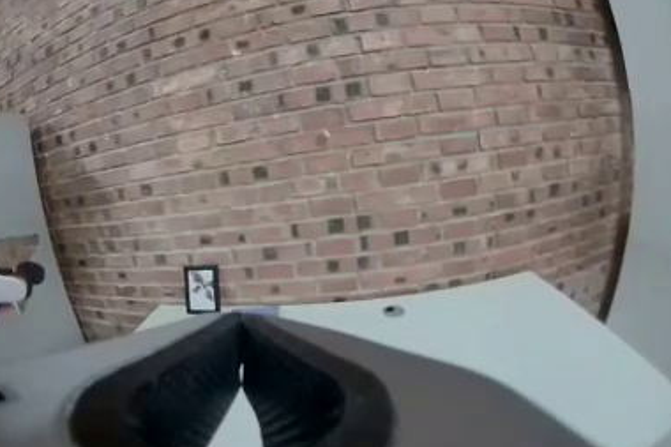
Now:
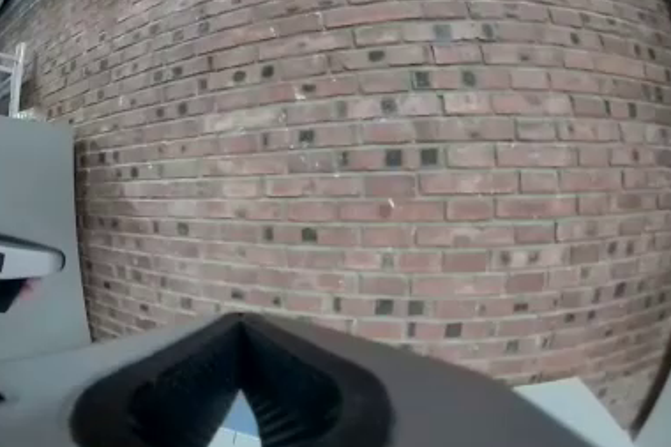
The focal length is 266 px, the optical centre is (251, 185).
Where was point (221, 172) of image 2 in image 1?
[174, 130]
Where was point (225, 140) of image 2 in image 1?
[173, 101]
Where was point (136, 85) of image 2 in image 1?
[84, 65]
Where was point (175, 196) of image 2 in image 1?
[135, 161]
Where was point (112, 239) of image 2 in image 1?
[80, 216]
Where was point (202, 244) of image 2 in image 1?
[166, 200]
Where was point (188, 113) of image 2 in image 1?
[136, 82]
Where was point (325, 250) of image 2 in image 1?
[276, 183]
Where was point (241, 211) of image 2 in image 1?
[196, 162]
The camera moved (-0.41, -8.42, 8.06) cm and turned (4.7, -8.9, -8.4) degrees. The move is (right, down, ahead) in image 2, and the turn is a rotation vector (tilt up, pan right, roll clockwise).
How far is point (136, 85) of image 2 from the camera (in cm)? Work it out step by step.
In image 1: (84, 65)
Lens distortion: too large to triangulate
Depth ≈ 80.6 cm
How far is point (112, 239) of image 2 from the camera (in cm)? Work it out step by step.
In image 1: (80, 216)
Lens distortion: too large to triangulate
Depth ≈ 87.0 cm
